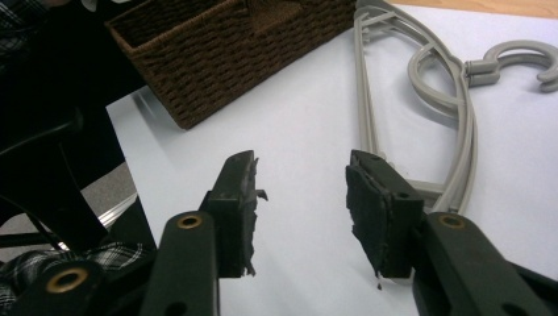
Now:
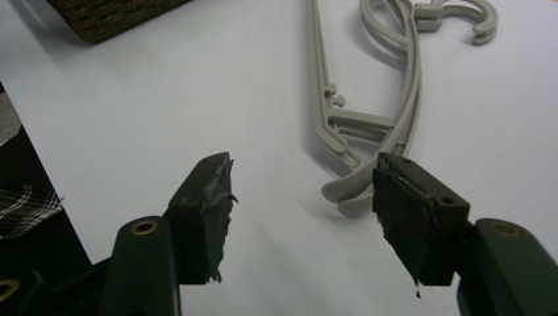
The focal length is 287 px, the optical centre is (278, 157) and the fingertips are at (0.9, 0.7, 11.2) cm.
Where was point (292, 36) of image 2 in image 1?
[346, 105]
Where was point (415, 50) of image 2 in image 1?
[465, 106]
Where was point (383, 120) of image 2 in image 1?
[437, 186]
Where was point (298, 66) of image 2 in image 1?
[350, 133]
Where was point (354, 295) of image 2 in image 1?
out of view
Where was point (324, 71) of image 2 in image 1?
[373, 133]
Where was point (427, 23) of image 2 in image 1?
[482, 77]
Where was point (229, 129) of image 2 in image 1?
[291, 198]
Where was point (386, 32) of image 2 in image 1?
[432, 94]
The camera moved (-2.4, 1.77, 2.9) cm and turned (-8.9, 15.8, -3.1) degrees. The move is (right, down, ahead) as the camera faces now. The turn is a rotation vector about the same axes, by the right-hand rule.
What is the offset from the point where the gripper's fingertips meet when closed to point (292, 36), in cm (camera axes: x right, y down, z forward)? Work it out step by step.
Match in image 1: (346, 105)
Lens distortion: small
With the camera's turn undone = (346, 105) rotated by (8.9, -15.8, 3.1) degrees = (271, 61)
Parallax in y = 61 - 36 = 25 px
Pixels from centre = 61 - 157 = -96 px
Depth = (focal length * move down - pixels from centre * move ahead) / parallax = (287 * 1.77 - (-96) * 2.9) / 25 = (507.99 - (-278.4)) / 25 = 786.39 / 25 = 31.5 cm
Right of the camera ~ 1.6 cm
Down from the camera ~ -13.4 cm
From the fingertips = (right, down, depth) - fingertips = (1.6, -13.4, 31.5) - (0.9, 0.7, 11.2) = (0.7, -14.1, 20.3) cm
If I closed now, would that point be between the fingertips? no
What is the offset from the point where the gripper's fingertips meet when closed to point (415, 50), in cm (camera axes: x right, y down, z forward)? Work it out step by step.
Match in image 1: (465, 106)
Lens distortion: small
With the camera's turn undone = (465, 106) rotated by (8.9, -15.8, 3.1) degrees = (375, 75)
Parallax in x = 375 - 415 = -40 px
Pixels from centre = 375 - 278 = 97 px
Depth = (focal length * move right - pixels from centre * move ahead) / parallax = (287 * (-2.4) - 97 * 2.9) / (-40) = (-688.8 - 281.3) / (-40) = -970.1 / (-40) = 24.3 cm
Right of the camera = (x - centre x) * depth / focal length = (415 - 278) * 24.3 / 287 = 11.6 cm
Down from the camera = (y - centre y) * depth / focal length = (50 - 157) * 24.3 / 287 = -9.1 cm
From the fingertips = (right, down, depth) - fingertips = (11.6, -9.1, 24.3) - (0.9, 0.7, 11.2) = (10.7, -9.8, 13.1) cm
If I closed now, would that point be between the fingertips? no
